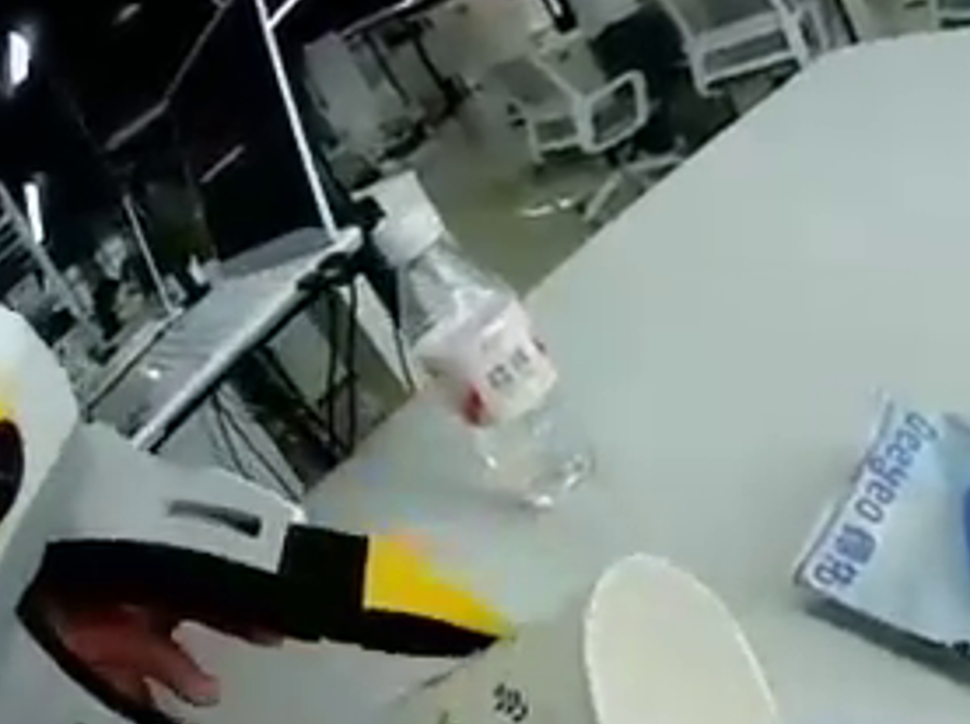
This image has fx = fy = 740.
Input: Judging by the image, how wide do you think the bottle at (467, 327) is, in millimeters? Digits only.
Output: 57
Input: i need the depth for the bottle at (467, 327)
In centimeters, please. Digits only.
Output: 34.5
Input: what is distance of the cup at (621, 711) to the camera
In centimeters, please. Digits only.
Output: 12.8
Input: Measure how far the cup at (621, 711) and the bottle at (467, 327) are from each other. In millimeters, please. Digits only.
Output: 248
